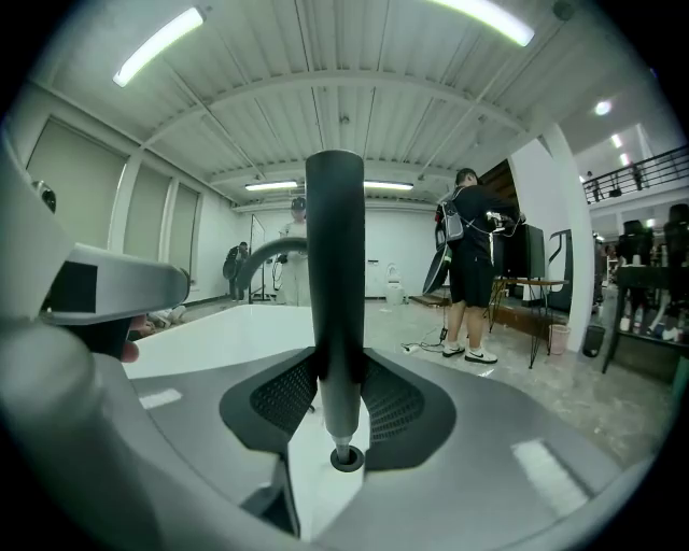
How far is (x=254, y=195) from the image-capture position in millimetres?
3955

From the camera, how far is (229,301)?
3552 millimetres

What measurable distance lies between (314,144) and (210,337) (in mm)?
3037

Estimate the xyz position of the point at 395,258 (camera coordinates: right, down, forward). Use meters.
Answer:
(1.425, -0.316, 4.286)

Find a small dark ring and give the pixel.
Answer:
(346, 460)

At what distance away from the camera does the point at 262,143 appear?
2.199 meters

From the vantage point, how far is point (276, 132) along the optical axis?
6.521 ft

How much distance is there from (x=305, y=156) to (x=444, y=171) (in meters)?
2.784

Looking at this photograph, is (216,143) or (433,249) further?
(433,249)

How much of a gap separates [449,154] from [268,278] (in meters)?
4.958

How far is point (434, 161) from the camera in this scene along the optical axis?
2568 millimetres

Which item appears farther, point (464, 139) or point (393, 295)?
point (393, 295)

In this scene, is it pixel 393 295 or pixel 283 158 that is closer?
pixel 283 158

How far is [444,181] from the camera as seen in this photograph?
3.044m

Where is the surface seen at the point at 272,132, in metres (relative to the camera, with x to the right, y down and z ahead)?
(-1.080, -2.116, 1.931)

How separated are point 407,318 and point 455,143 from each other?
123.70 inches

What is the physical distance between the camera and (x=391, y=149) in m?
2.390

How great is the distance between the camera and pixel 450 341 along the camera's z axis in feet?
4.721
